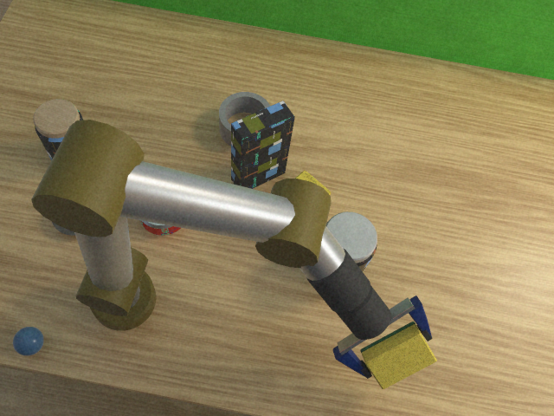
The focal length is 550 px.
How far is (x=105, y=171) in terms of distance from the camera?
486 mm

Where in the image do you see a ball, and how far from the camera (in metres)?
(28, 341), 0.790 metres

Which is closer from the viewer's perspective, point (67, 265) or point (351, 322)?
point (351, 322)

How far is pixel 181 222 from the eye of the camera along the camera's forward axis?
55.8cm

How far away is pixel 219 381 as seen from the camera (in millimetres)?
826

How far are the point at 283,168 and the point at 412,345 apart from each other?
39.3cm

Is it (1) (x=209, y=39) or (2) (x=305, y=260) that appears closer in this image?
(2) (x=305, y=260)

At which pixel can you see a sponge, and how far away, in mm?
(397,355), 743 mm

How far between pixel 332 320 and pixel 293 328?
65 mm

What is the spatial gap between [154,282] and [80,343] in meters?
0.144

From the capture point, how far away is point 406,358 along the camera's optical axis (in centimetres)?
74.6

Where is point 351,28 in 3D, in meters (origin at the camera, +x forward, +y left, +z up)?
(1.129, -0.154, 0.370)

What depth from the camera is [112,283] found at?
2.342ft

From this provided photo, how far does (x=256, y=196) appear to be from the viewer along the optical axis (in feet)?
1.993

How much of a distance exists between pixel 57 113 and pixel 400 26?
0.678 meters

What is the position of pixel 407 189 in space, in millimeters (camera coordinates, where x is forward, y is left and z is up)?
(1009, -239, 34)

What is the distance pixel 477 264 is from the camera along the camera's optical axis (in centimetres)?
95.0

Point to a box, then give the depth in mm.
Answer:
[260,146], 870 mm

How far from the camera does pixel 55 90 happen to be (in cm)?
105.0
